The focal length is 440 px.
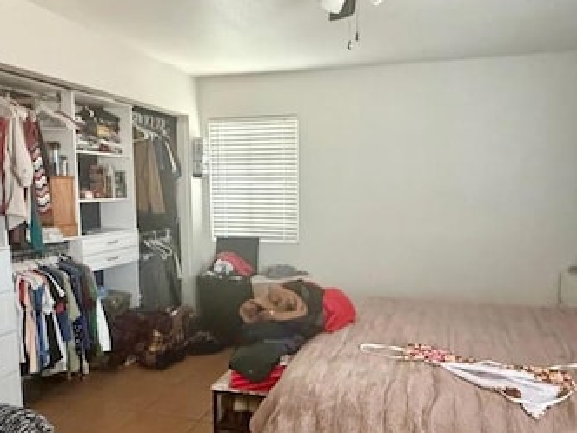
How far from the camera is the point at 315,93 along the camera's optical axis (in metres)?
4.06

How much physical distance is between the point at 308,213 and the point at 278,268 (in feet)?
1.98

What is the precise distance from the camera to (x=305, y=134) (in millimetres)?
4124

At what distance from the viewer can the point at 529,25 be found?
111 inches

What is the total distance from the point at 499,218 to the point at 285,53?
222cm

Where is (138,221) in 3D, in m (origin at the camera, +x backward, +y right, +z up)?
(-4.01, -1.30, -0.06)

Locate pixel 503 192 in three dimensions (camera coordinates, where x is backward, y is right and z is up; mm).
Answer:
(-3545, 1812, 198)

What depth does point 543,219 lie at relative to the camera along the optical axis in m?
3.45

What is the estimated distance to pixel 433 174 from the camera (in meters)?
3.73

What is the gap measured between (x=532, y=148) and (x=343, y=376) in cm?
272

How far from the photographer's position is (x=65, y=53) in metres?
2.92

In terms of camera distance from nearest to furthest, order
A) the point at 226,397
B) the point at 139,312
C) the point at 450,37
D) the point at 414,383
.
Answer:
the point at 414,383, the point at 226,397, the point at 450,37, the point at 139,312

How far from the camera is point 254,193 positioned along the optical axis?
4.37 meters

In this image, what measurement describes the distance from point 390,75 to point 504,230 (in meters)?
1.65

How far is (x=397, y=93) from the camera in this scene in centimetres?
380

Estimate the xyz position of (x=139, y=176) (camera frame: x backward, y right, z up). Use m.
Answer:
(-3.99, -1.28, 0.34)

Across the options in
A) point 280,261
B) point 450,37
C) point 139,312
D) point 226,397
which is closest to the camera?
point 226,397

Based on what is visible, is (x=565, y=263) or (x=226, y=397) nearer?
(x=226, y=397)

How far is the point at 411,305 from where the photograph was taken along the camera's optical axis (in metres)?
2.81

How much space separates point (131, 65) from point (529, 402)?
3394 mm

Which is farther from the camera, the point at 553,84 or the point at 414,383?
the point at 553,84

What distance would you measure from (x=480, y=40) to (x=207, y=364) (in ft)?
10.6
